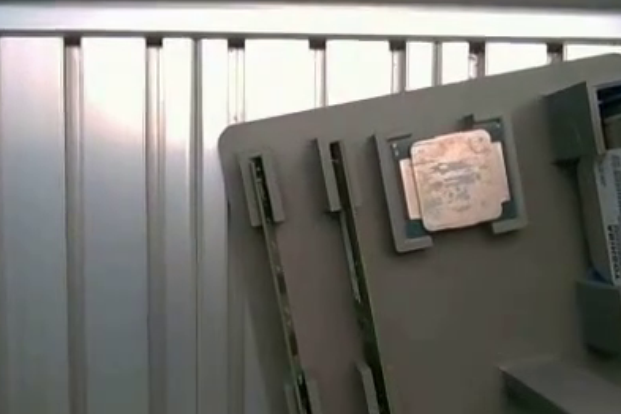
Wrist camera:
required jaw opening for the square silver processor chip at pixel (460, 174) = 4.2 cm.
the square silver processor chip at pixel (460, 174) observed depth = 29.1 cm.
